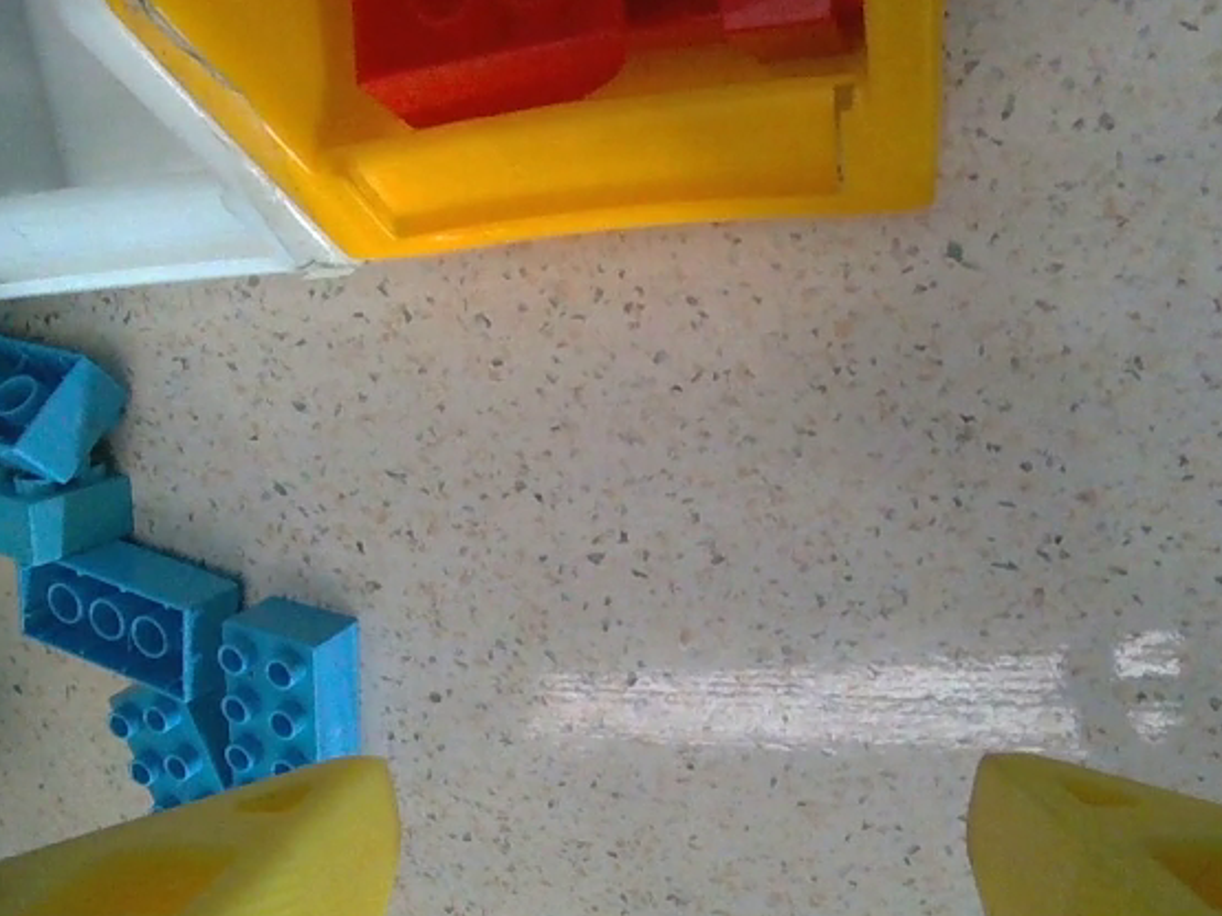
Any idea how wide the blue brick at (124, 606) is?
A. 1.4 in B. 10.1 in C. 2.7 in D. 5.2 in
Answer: A
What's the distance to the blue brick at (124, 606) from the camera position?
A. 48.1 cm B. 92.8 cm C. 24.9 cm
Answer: C
